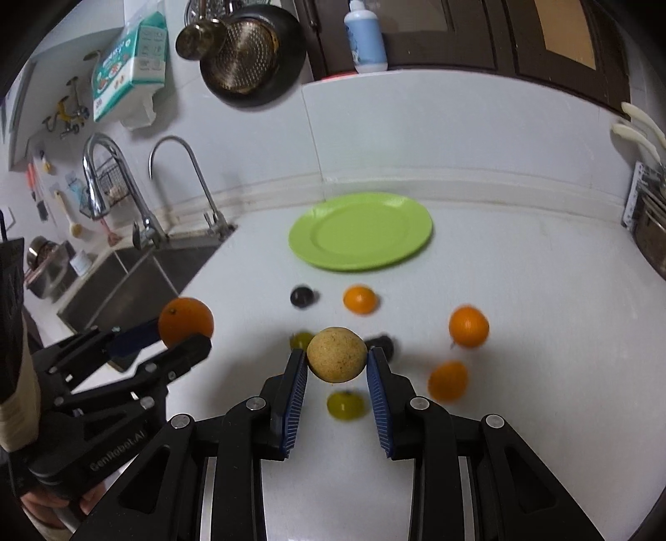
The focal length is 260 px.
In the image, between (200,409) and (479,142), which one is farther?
(479,142)

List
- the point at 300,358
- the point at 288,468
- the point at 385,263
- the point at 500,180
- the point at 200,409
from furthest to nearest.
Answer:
the point at 500,180 > the point at 385,263 > the point at 200,409 > the point at 288,468 > the point at 300,358

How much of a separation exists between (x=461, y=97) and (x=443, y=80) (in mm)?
42

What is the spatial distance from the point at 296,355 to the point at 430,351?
162mm

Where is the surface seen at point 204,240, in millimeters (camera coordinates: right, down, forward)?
(-317, -110, 550)

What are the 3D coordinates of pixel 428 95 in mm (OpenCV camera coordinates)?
(154, -320, 322)

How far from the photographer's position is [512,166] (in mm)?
357

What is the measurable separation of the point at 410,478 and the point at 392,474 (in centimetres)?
1.5

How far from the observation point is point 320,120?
1.319 ft

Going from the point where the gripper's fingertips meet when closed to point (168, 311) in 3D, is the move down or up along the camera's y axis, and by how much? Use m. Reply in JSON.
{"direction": "up", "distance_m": 0.021}

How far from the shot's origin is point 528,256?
0.954ft

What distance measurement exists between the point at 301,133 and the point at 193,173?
32.2 cm

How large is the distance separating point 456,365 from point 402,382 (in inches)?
4.93

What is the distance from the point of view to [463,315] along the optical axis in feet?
0.69

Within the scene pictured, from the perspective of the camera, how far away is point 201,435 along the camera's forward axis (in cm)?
6.0

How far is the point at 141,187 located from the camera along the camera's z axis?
23.84 inches

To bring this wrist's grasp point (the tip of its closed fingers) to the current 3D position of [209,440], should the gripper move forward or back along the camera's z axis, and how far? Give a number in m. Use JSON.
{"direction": "back", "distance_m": 0.071}

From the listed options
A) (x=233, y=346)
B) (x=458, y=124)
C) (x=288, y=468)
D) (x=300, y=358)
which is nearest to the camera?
(x=300, y=358)

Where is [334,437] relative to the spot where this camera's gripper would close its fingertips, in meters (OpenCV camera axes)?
(-0.003, 0.087, 0.056)

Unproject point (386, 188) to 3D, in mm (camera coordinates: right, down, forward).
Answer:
(95, -187, 457)

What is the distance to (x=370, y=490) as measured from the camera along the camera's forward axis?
5.76 inches

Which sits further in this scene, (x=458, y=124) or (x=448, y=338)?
(x=458, y=124)

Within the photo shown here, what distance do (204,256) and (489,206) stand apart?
0.57 meters

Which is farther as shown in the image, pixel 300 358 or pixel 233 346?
pixel 233 346

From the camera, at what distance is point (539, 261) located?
0.28 m

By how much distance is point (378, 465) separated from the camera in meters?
0.16

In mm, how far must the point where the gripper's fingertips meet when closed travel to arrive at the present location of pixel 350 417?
84
